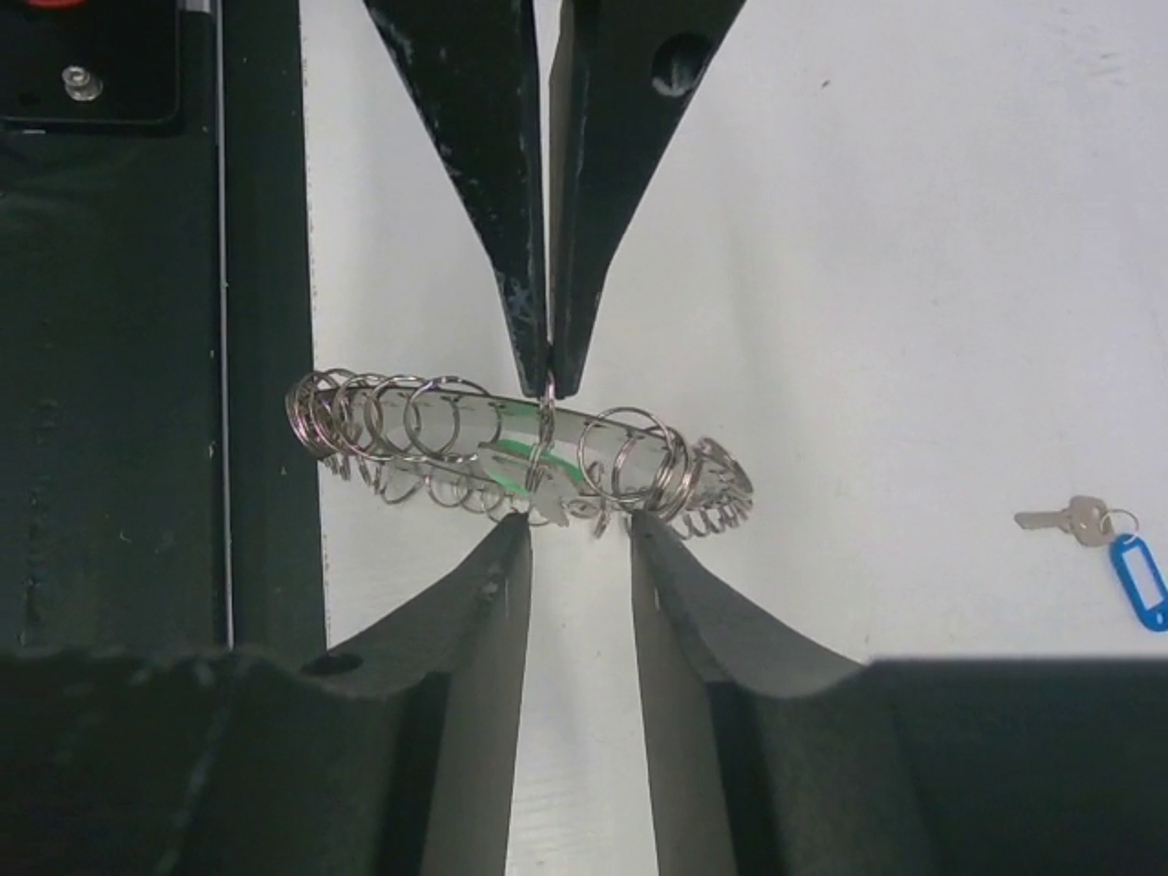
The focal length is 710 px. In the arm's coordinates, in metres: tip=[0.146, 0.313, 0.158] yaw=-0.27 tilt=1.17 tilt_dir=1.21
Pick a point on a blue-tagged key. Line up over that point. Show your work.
Blue-tagged key: pixel (1137, 570)
Where the gripper would land: (508, 589)
Offset right in the picture: about 0.308 m
Offset up in the picture: about 0.013 m
Picture right, in the arm's axes = (cos(yaw), sin(yaw)) = (cos(-0.27), sin(-0.27)) = (0.964, -0.267)
Picture up, in the arm's axes = (-sin(yaw), cos(yaw)) = (0.267, 0.964)
Move = offset right * picture right + offset up * picture up = 0.308 * (0.964, -0.267) + 0.013 * (0.267, 0.964) = (0.300, -0.070) m
Goal = tip + move = (0.146, 0.313) + (0.300, -0.070) = (0.446, 0.243) m
Distance to move = sqrt(0.300^2 + (-0.070)^2) = 0.308 m
Lined up already (within 0.02 m)? 0.308 >= 0.02, so no
